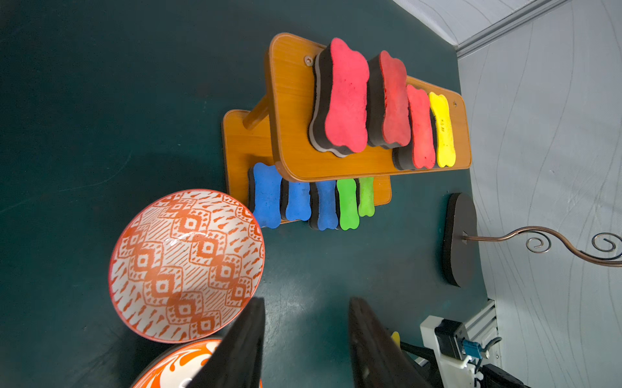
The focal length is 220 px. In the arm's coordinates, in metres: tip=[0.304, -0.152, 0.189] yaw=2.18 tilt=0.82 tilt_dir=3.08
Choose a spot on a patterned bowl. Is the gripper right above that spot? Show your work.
Patterned bowl: at (186, 262)
Going straight down, the gripper lands at: (221, 259)
Offset right in the image ≈ -0.032 m
Offset up in the image ≈ -0.001 m
Image right, in the arm's axes = (cos(yaw), sin(yaw)) = (cos(2.18), sin(2.18)) = (-0.572, 0.820)
Image up, in the arm's axes = (-sin(yaw), cos(yaw)) = (-0.820, -0.572)
Move = offset right * image right + offset up * image up = -0.032 * (-0.572, 0.820) + (-0.001) * (-0.820, -0.572) = (0.019, -0.026) m
Goal = tip + move = (0.304, -0.152) + (0.019, -0.026) = (0.323, -0.178) m
Distance to move = sqrt(0.019^2 + (-0.026)^2) = 0.032 m
Lined up (within 0.02 m)? 0.032 >= 0.02, so no
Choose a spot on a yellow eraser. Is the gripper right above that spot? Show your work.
Yellow eraser: at (445, 151)
Going straight down, the gripper lands at: (221, 259)
Offset right in the image ≈ 0.168 m
Offset up in the image ≈ 0.099 m
Image right, in the arm's axes = (cos(yaw), sin(yaw)) = (cos(2.18), sin(2.18)) = (-0.572, 0.820)
Image up, in the arm's axes = (-sin(yaw), cos(yaw)) = (-0.820, -0.572)
Move = offset right * image right + offset up * image up = 0.168 * (-0.572, 0.820) + 0.099 * (-0.820, -0.572) = (-0.177, 0.081) m
Goal = tip + move = (0.304, -0.152) + (-0.177, 0.081) = (0.127, -0.071) m
Distance to move = sqrt((-0.177)^2 + 0.081^2) = 0.195 m
Lined up (within 0.02 m)? 0.195 >= 0.02, so no
